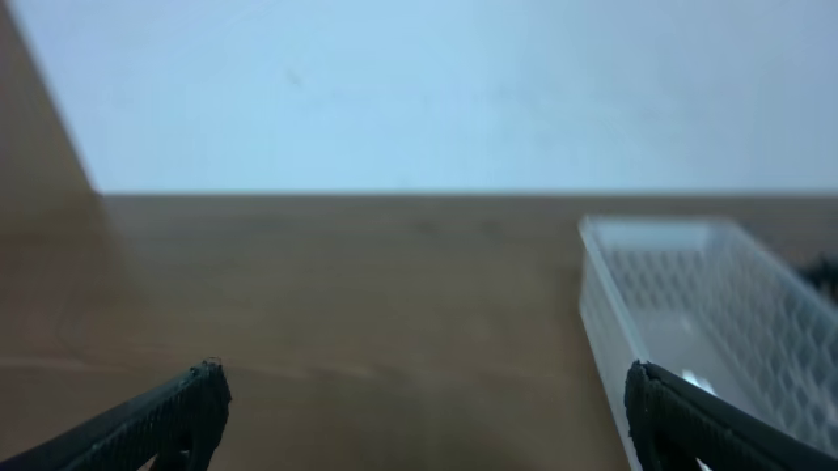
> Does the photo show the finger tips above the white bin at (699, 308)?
no
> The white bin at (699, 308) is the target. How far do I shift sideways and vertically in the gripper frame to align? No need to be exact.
242 millimetres to the right; 145 millimetres down
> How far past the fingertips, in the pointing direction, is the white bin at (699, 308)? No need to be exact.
231 millimetres
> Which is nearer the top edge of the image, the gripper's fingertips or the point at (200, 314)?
the point at (200, 314)
